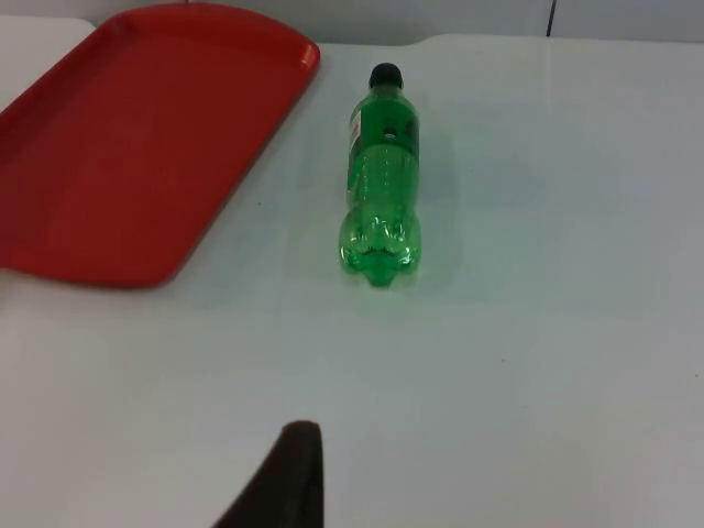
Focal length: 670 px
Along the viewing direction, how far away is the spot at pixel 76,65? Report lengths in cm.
70.3 centimetres
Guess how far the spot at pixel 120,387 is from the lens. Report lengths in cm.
45.8 centimetres
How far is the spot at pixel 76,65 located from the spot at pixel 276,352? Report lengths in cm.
42.8 centimetres
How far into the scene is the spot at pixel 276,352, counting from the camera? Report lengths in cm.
47.1 centimetres
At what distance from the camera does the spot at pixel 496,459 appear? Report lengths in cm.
41.2 centimetres
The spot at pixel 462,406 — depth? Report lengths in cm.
43.6 centimetres
